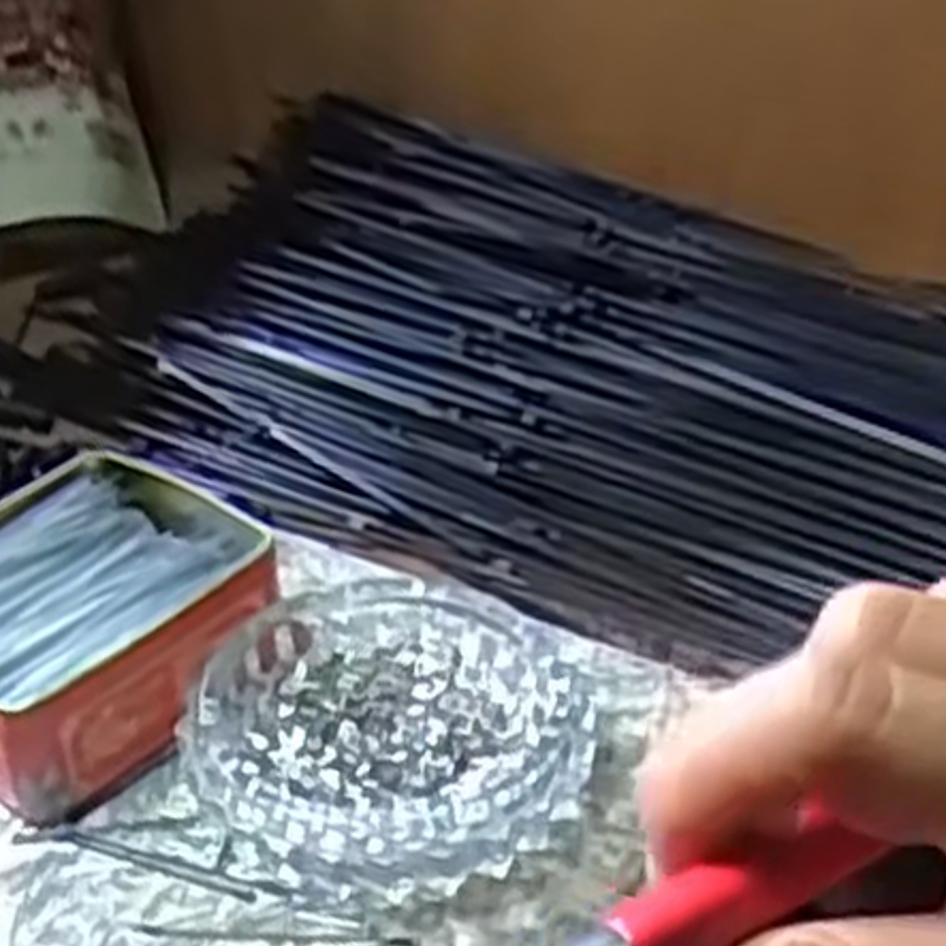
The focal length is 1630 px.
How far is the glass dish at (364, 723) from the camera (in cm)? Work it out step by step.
Endpoints: (180, 744), (598, 744)
Real size ≈ 13.1 cm
Apparent size = 598 - 180 = 418 px
Distance = focal length · real size / apparent size = 1630 · 13.1 / 418 = 51.1 cm
